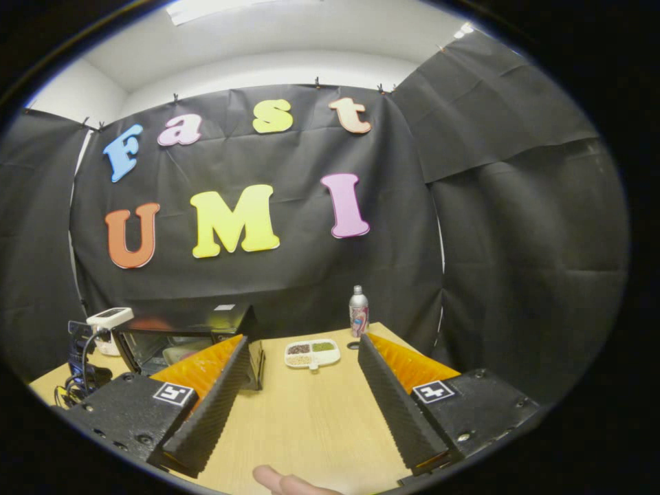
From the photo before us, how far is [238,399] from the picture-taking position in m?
0.352

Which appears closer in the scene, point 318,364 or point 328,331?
point 318,364

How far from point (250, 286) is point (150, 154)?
85.0cm

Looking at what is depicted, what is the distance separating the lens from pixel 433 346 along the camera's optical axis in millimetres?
934

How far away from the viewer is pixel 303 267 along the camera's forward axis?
827mm

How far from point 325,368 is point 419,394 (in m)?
0.523

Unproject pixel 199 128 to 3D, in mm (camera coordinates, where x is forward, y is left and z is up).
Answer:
(765, 593, 657)

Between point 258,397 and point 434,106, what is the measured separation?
136.6 centimetres

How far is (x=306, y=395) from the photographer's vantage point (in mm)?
382

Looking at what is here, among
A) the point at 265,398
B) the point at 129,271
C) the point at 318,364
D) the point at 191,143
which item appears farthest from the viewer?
the point at 191,143

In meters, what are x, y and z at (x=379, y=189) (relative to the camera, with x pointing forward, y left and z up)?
(0.928, -0.224, 0.288)

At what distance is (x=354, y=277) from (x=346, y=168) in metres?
0.516

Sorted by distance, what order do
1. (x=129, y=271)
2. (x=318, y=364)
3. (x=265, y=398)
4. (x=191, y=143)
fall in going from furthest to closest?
(x=191, y=143) > (x=129, y=271) > (x=318, y=364) > (x=265, y=398)

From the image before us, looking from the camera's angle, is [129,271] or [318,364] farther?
[129,271]

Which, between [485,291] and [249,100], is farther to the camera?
[249,100]

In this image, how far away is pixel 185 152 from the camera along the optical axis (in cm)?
74.8

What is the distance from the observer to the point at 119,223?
62.4 centimetres

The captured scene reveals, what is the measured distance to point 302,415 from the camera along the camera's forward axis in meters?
0.309

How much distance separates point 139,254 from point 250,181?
0.592 m

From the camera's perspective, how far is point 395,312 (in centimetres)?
89.9

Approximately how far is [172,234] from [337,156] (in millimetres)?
793

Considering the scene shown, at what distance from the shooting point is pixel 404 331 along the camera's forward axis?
0.903 metres

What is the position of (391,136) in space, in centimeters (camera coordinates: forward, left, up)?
(95.4, -32.8, 62.8)
